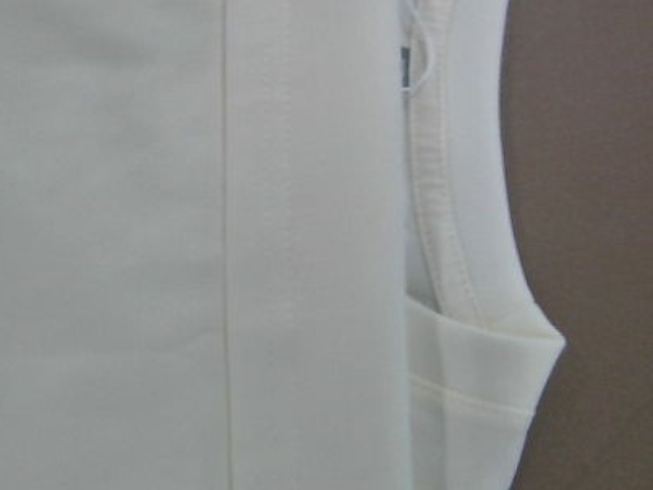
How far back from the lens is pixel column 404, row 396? around 21.1 centimetres
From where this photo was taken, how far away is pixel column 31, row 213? around 21.7 centimetres
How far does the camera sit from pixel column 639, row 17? around 23.5 centimetres
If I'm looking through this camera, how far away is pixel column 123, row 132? around 22.3 centimetres
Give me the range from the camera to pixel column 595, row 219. around 22.7 centimetres
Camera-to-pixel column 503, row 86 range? around 23.2 centimetres
